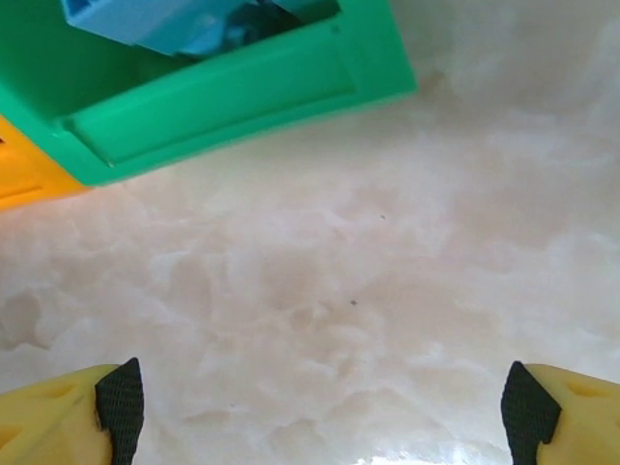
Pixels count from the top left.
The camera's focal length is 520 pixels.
I want to know the distance between the gripper fingertips and the green container near (x=227, y=93). Report lengths in mm. Format: JSON
Answer:
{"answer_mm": 89}
